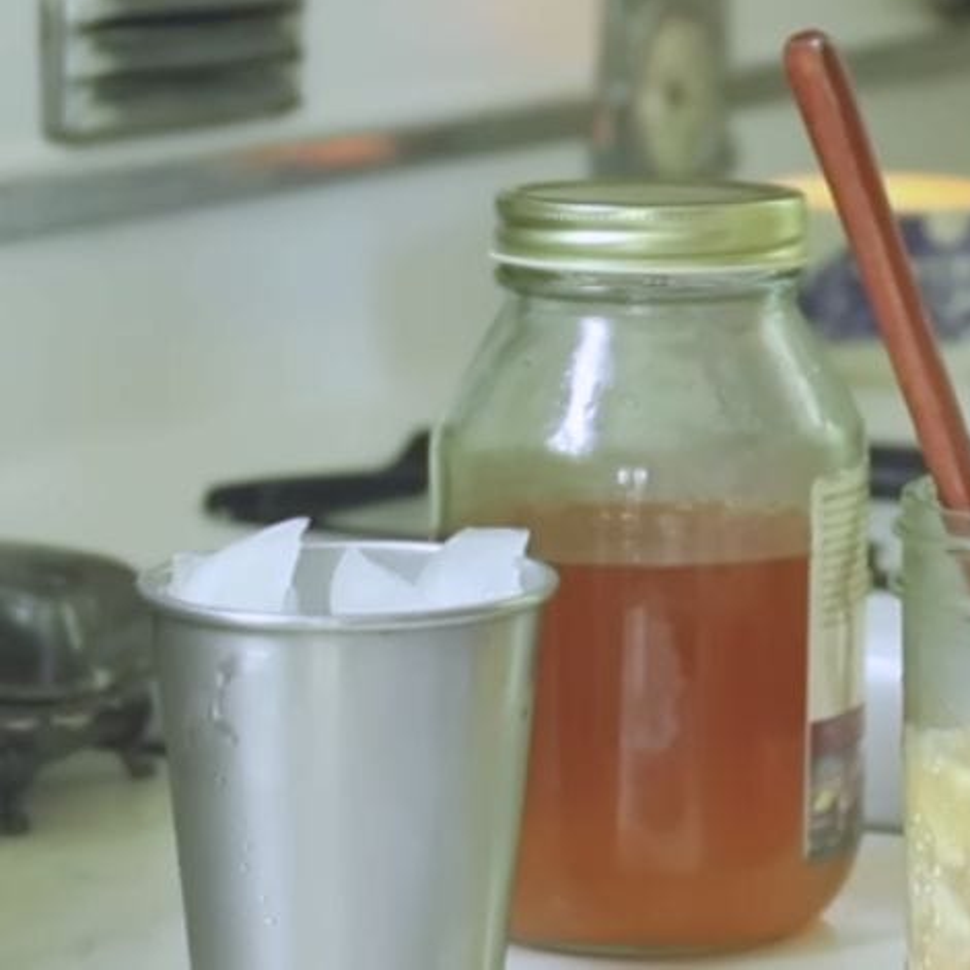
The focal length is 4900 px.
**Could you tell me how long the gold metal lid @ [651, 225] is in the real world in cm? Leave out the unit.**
6.9

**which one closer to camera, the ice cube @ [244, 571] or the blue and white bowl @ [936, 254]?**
ice cube

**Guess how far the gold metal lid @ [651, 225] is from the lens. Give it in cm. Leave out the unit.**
108.0

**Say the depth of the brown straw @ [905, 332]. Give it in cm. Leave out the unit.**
106.2

